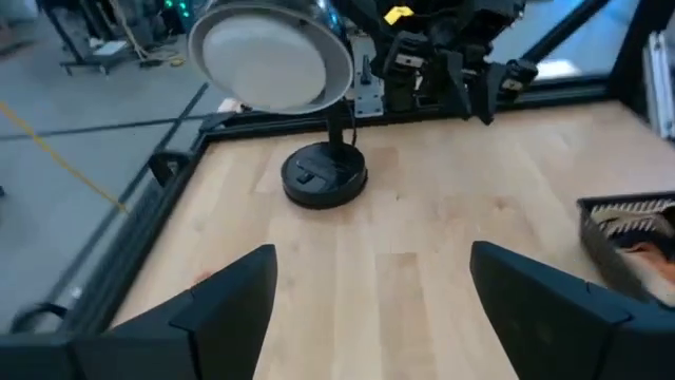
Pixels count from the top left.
Operator: Quick check: how far is the spot at (16, 249) from the spot at (534, 253)? [cm]
Robot: Roughly 234.4 cm.
Operator: Compare the spot at (130, 88) with the spot at (16, 249): which one is closer to the camera?
Robot: The spot at (16, 249) is nearer the lens.
Operator: Along the viewing direction, how far away is the spot at (533, 349)? [cm]
Robot: I'd say 7.8 cm.
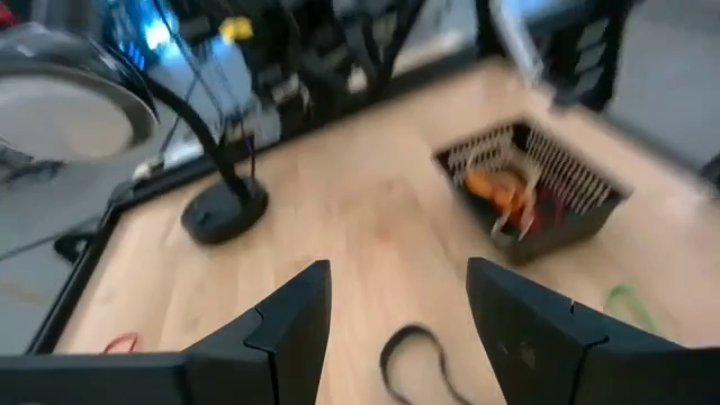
Operator: Quick check: how far is the spot at (109, 100) from the spot at (569, 231)? [cm]
Robot: Roughly 38.6 cm.
Operator: Compare the spot at (109, 100) with the spot at (507, 340): which one is closer to the camera?
Robot: The spot at (507, 340) is nearer the lens.
Operator: Along the viewing direction, how far away is the spot at (286, 264)? [cm]
Robot: I'd say 42.5 cm.
